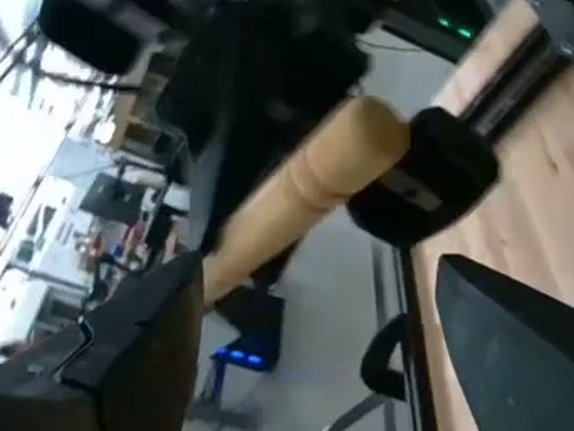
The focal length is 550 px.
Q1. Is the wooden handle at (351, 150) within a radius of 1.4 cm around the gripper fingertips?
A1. no

